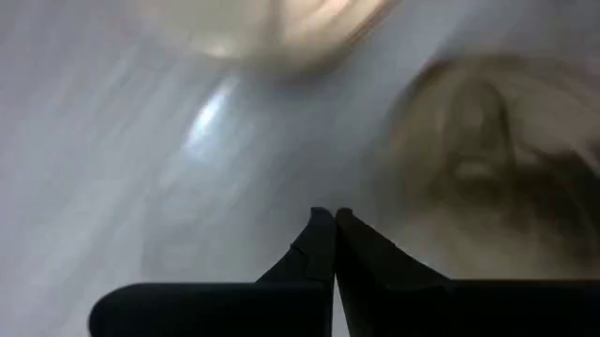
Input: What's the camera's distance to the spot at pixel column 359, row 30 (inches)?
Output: About 4.4 inches.
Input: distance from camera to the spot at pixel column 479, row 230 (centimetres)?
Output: It's about 12.3 centimetres away.
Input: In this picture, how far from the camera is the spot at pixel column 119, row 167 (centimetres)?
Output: That's 11.0 centimetres.
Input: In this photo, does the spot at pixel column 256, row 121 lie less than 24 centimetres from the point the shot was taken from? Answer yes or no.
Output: Yes.
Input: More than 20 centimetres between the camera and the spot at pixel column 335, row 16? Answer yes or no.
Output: No.
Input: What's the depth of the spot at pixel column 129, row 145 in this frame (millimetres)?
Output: Roughly 109 millimetres.
